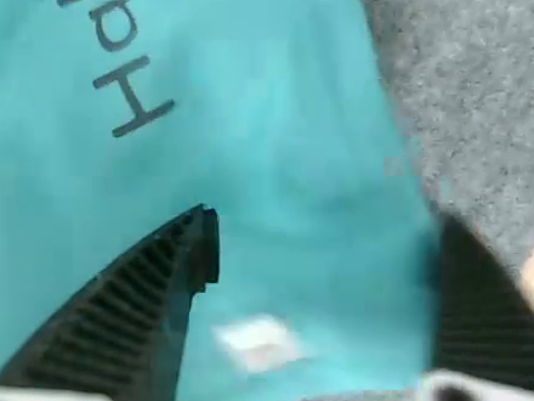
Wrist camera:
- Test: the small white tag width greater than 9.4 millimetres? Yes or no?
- Yes
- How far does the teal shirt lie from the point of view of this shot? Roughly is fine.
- 143 millimetres
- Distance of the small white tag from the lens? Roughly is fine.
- 157 millimetres
